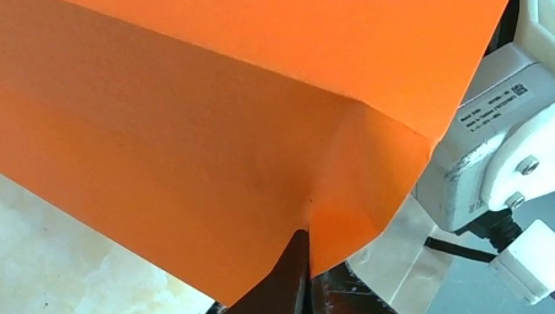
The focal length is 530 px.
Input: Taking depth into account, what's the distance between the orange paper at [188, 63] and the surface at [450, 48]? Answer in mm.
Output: Estimated: 53 millimeters.
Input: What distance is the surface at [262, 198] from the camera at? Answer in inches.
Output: Somewhere near 5.1 inches.
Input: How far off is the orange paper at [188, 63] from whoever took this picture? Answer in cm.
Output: 11.3 centimeters, roughly.
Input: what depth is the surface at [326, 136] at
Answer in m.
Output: Looks like 0.104 meters.
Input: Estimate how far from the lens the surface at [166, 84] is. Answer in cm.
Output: Close to 12.2 centimeters.
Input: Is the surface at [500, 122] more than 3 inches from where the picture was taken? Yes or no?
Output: Yes.
